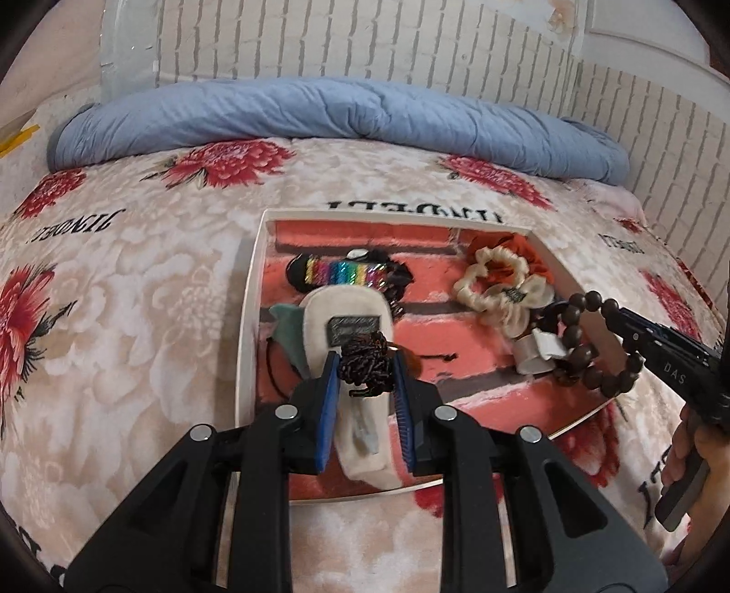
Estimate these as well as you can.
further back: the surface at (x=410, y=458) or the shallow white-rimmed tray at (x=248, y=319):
the shallow white-rimmed tray at (x=248, y=319)
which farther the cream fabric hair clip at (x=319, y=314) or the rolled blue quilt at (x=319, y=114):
the rolled blue quilt
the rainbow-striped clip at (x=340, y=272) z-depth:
181 millimetres
